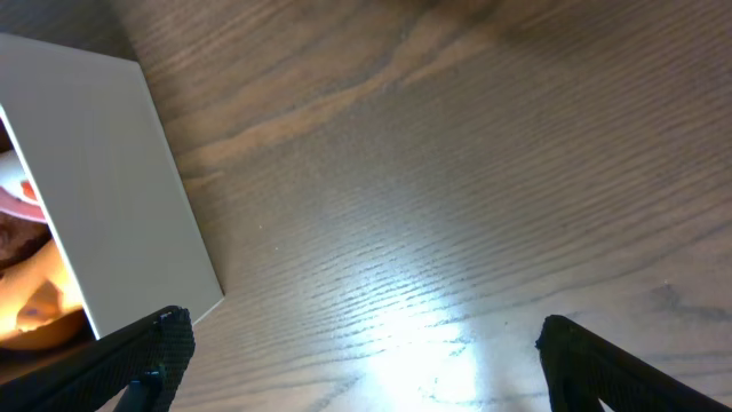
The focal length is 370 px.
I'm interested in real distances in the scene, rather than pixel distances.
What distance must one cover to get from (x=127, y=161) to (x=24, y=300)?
11.3 cm

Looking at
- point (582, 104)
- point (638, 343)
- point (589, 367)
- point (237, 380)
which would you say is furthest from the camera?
point (237, 380)

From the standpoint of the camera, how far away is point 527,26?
0.215 meters

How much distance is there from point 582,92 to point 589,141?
2.9 centimetres

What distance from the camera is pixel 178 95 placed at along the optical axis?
260mm

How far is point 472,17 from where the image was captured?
0.219 m

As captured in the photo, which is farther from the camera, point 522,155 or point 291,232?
point 291,232

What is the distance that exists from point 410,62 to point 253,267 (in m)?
0.182

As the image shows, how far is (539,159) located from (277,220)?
179 millimetres

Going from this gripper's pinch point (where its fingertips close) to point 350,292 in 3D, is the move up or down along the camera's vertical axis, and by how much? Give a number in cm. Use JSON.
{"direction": "down", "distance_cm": 2.9}

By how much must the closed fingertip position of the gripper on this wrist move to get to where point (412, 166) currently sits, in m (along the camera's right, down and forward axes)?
(0.033, -0.060, 0.148)

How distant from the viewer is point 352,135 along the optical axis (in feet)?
0.805

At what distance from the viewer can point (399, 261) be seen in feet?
0.846

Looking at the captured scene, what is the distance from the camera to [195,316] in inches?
9.94

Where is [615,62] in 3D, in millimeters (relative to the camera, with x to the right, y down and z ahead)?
(146, -82, 211)

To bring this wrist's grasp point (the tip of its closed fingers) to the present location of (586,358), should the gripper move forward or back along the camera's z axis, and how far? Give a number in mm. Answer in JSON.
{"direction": "back", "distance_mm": 18}

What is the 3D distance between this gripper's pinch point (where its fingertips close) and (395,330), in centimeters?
18.5

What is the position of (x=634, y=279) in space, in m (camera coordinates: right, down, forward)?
(0.173, 0.048, 0.234)

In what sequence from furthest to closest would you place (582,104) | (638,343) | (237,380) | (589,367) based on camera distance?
(237,380) > (638,343) > (582,104) > (589,367)

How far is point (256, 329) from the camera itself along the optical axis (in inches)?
11.37

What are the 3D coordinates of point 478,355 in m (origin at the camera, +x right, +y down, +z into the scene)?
(0.083, 0.107, 0.263)

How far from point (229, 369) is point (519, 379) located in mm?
224

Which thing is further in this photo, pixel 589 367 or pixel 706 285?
pixel 706 285

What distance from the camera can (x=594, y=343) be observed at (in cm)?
7.6

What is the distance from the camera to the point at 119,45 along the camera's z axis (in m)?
0.259

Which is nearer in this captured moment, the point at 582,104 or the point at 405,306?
the point at 582,104

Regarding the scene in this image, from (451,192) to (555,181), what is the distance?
6.4 cm
